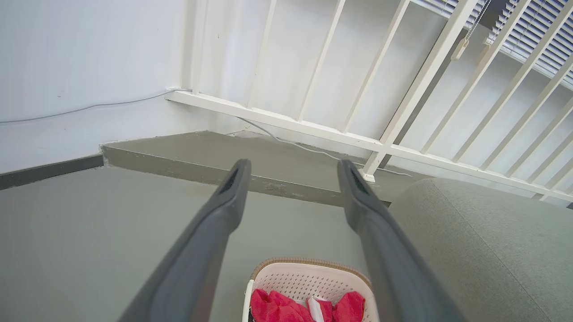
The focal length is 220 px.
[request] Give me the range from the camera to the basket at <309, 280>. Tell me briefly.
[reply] Measured from the camera, the basket at <309, 280> is 49.0 cm away.
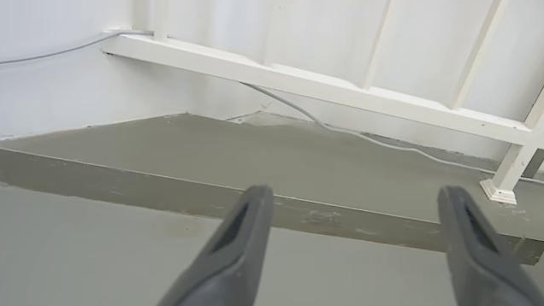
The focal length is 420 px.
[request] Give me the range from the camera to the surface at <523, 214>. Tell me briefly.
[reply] Measured from the camera, the surface at <523, 214> is 84.7 cm away.
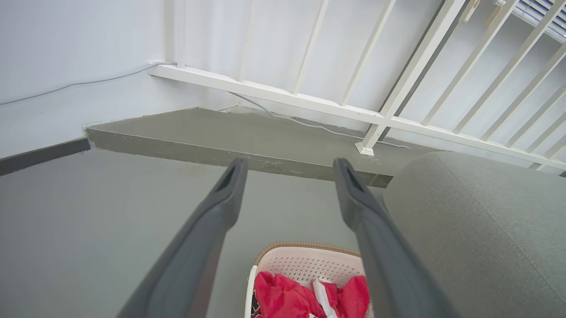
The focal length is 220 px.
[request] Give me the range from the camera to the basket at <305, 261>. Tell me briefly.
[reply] Measured from the camera, the basket at <305, 261> is 47.1 cm away.
